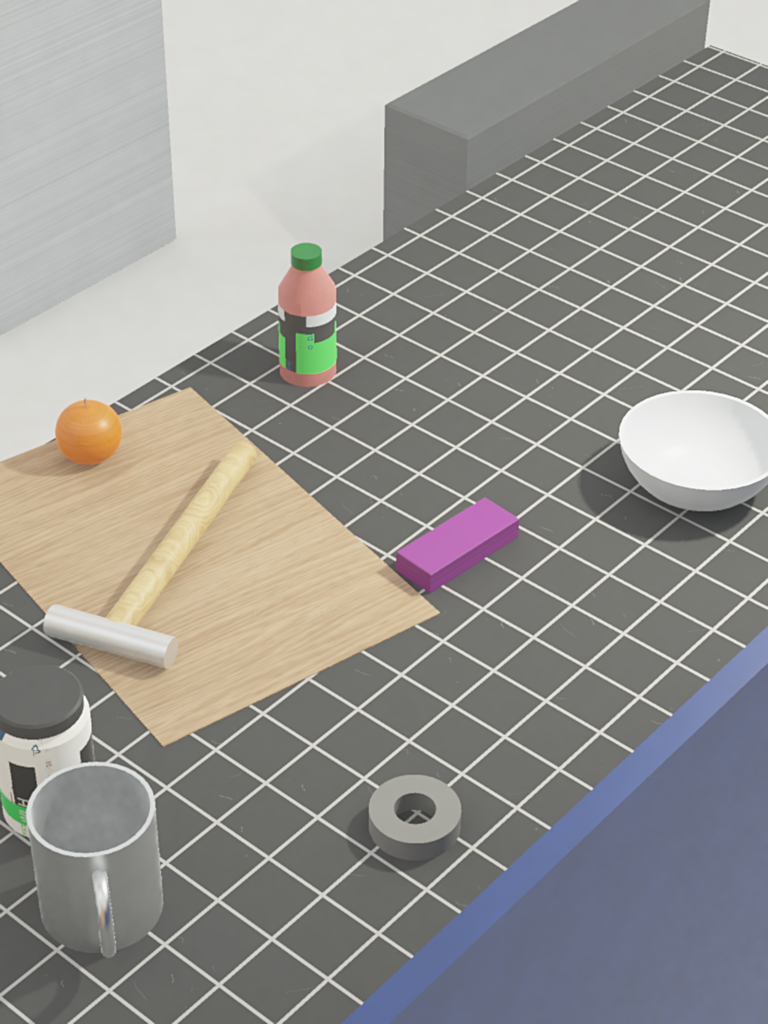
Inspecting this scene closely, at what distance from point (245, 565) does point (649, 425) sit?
404 millimetres

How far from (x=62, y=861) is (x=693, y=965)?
483mm

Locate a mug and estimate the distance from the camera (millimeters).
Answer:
(99, 883), 1371 millimeters

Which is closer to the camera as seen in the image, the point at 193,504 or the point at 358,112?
the point at 193,504

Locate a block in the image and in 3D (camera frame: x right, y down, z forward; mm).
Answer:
(457, 545), at (64, 29, 1756)

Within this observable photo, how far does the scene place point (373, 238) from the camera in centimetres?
358.4

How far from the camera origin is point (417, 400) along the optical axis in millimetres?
1960

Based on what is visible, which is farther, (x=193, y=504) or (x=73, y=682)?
(x=193, y=504)

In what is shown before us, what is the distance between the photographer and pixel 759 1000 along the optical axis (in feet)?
5.595

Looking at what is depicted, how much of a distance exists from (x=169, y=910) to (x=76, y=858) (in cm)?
12.0

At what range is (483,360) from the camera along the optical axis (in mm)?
2014

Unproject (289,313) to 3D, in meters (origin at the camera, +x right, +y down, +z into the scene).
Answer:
(-0.090, -0.188, 1.928)

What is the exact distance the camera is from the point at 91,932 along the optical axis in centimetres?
142.2

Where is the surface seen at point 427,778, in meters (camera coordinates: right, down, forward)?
(0.033, 0.203, 1.545)

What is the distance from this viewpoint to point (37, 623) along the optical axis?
1705 millimetres

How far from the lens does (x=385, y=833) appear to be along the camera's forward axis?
150.2cm

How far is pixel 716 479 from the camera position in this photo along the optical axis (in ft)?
6.109

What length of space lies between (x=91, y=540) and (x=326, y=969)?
1.691ft

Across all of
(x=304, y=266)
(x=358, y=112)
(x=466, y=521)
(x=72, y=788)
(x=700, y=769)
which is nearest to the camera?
(x=700, y=769)
